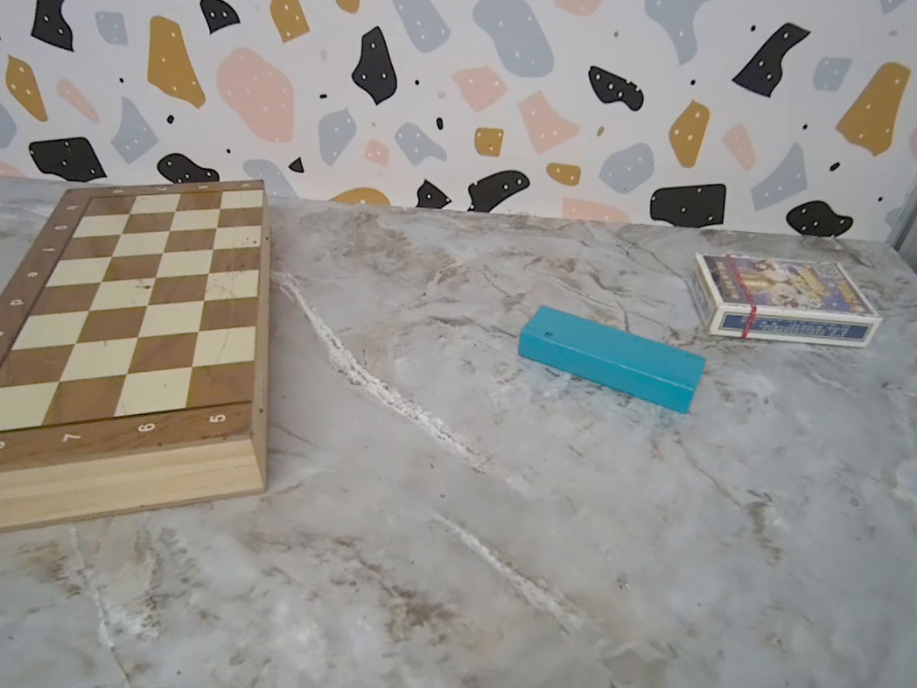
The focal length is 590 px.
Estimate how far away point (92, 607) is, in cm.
20.3
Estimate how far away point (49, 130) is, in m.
0.463
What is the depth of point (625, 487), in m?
0.249
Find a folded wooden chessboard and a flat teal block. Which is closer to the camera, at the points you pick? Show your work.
Folded wooden chessboard: pixel (108, 336), depth ≈ 26.0 cm
Flat teal block: pixel (611, 357), depth ≈ 29.1 cm
Comparison: 26.0 < 29.1
Answer: folded wooden chessboard
